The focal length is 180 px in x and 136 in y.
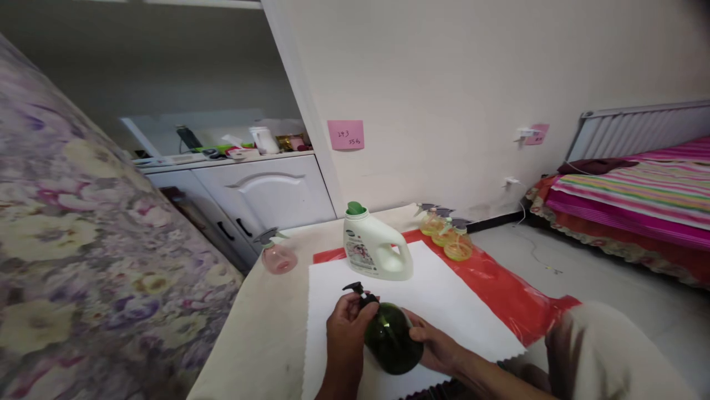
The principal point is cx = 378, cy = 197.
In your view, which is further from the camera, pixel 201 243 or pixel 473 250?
pixel 473 250

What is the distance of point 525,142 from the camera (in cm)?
102.6

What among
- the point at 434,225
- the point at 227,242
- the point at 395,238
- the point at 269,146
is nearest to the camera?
the point at 395,238

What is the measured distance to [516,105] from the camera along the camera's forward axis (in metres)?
0.880

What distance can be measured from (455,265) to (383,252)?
0.750 feet

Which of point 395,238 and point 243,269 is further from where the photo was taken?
point 243,269

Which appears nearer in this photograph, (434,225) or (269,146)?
(434,225)

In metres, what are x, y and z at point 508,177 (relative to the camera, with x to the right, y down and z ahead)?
(0.833, -0.171, 1.155)

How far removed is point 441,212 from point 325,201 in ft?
1.720

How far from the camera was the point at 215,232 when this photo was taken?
77.5 cm

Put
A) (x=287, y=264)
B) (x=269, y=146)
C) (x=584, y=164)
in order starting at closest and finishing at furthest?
(x=287, y=264) < (x=269, y=146) < (x=584, y=164)

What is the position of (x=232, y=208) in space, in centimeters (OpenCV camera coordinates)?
(-60.4, 5.8, 74.3)

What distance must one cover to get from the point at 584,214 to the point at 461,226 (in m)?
0.976

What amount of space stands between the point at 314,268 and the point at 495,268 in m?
0.533

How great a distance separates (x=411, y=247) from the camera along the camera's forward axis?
0.619 meters

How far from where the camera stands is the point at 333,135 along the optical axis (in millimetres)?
699

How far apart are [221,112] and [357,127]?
667 mm

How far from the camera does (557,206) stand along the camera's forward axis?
1.064 m

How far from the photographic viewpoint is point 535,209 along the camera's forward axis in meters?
1.214

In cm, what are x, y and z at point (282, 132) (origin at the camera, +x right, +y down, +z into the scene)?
(-45.2, -41.1, 84.8)

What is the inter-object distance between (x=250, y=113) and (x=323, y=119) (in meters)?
0.484

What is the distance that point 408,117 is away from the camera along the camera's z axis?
778 mm

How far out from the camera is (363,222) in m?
0.422
